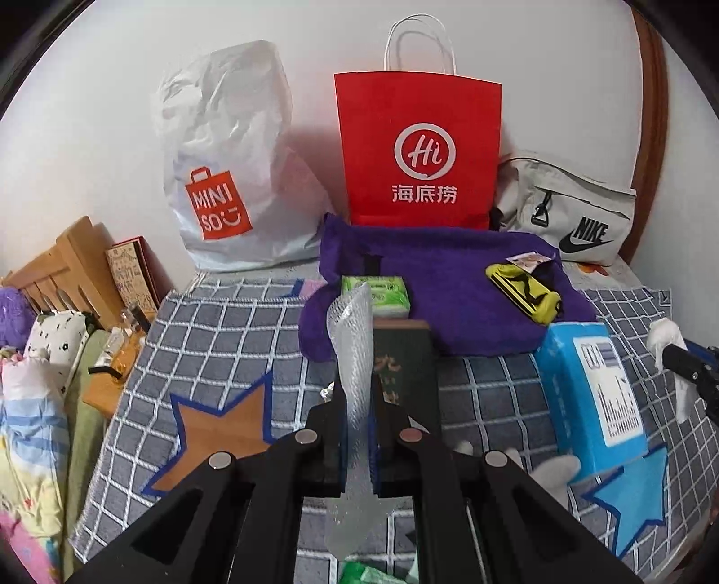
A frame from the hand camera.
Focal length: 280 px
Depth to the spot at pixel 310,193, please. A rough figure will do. Approximately 35 cm
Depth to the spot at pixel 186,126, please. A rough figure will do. Approximately 22 cm
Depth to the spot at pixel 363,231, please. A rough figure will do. Approximately 40 cm
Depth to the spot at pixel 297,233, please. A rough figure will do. Approximately 37 cm
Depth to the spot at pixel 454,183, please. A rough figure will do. Approximately 35 cm
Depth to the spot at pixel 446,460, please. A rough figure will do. Approximately 6 cm
